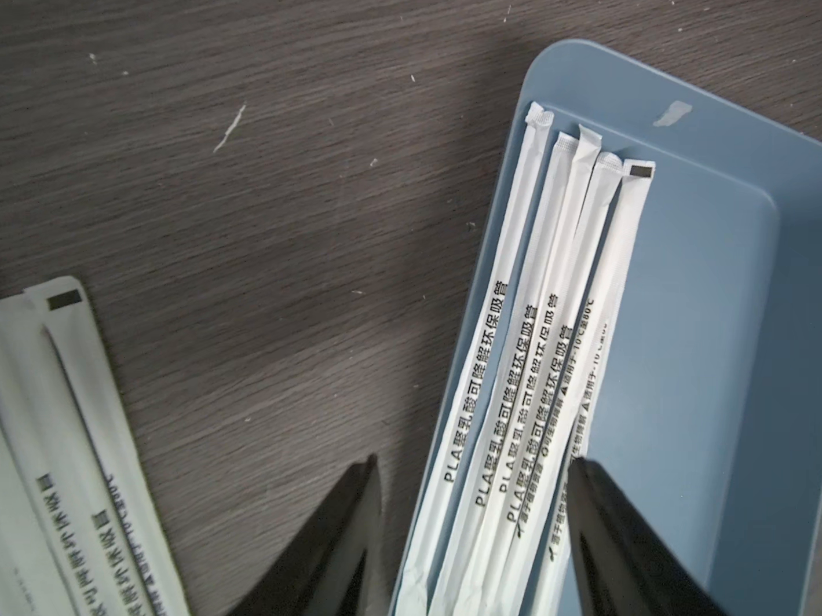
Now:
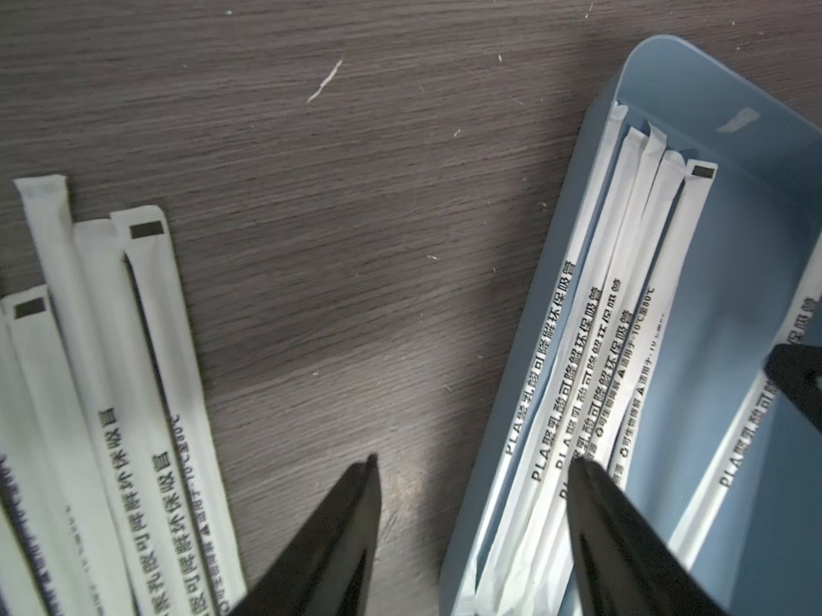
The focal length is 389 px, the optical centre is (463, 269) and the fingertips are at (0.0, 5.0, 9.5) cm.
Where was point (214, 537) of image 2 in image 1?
[159, 586]
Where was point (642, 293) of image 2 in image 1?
[582, 305]
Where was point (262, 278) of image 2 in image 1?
[185, 332]
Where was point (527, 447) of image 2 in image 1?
[469, 474]
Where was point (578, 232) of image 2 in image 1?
[508, 251]
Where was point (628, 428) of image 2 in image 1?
[575, 446]
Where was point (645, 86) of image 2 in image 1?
[564, 90]
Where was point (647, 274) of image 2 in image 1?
[586, 286]
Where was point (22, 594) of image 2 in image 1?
out of view
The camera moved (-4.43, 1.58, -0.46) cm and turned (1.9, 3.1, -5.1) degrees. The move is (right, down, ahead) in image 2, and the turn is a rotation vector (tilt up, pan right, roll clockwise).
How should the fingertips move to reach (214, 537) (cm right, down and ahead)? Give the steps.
Same point in image 1: (159, 586)
Lens distortion: small
Corrected for the turn = (159, 586) rotated by (-1.9, -3.1, 5.1) degrees = (84, 593)
Parallax in x = 84 - 214 = -130 px
Pixels from centre = 84 - 463 = -379 px
Depth = (focal length · move right - pixels from centre · move ahead) / parallax = (389 · (-4.43) - (-379) · (-0.46)) / (-130) = (-1723.27 - 174.34) / (-130) = -1897.61 / (-130) = 14.6 cm
Right of the camera ≈ -9.4 cm
Down from the camera ≈ 9.5 cm
From the fingertips = (right, down, depth) - fingertips = (-9.4, 9.5, 14.6) - (0.0, 5.0, 9.5) = (-9.4, 4.5, 5.1) cm
Between the fingers? no
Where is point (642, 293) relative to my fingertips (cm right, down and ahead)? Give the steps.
Same point in image 1: (582, 305)
Lens distortion: small
Corrected for the turn = (582, 305) rotated by (-1.9, -3.1, 5.1) degrees = (556, 327)
Parallax in x = 556 - 642 = -86 px
Pixels from centre = 556 - 463 = 93 px
Depth = (focal length · move right - pixels from centre · move ahead) / parallax = (389 · (-4.43) - 93 · (-0.46)) / (-86) = (-1723.27 - (-42.78)) / (-86) = -1680.49 / (-86) = 19.5 cm
Right of the camera = (x - centre x) · depth / focal length = (642 - 463) · 19.5 / 389 = 9.0 cm
Down from the camera = (y - centre y) · depth / focal length = (293 - 269) · 19.5 / 389 = 1.2 cm
From the fingertips = (right, down, depth) - fingertips = (9.0, 1.2, 19.5) - (0.0, 5.0, 9.5) = (9.0, -3.8, 10.0) cm
Between the fingers? no
